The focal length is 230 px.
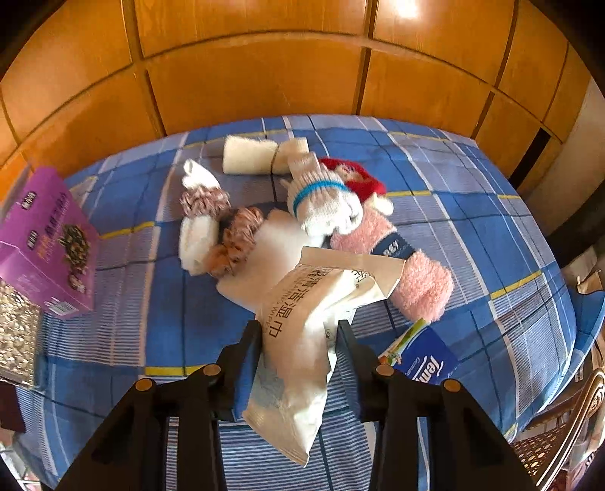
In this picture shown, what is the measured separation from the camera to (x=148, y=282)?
191 millimetres

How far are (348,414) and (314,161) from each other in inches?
8.64

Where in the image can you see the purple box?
(48,242)

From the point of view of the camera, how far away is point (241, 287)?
6.96 inches

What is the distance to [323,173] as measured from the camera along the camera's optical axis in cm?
18.6

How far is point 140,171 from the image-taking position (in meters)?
0.28

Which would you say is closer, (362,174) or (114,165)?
(362,174)

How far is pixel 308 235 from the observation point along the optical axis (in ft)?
0.66

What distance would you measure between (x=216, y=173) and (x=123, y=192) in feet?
0.48

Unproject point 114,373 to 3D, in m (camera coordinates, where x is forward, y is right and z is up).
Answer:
(0.142, -0.164, -0.098)

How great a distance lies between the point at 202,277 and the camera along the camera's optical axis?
198mm

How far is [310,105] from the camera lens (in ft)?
1.20

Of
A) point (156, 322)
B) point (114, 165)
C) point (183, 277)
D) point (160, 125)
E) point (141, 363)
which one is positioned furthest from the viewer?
point (160, 125)

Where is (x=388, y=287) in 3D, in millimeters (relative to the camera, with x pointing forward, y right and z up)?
(122, 50, -13)

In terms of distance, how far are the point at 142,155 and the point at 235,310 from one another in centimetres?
32.5

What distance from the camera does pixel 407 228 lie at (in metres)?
0.24

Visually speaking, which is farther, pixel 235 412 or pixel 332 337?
pixel 332 337

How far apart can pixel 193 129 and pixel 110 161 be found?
17.6 centimetres
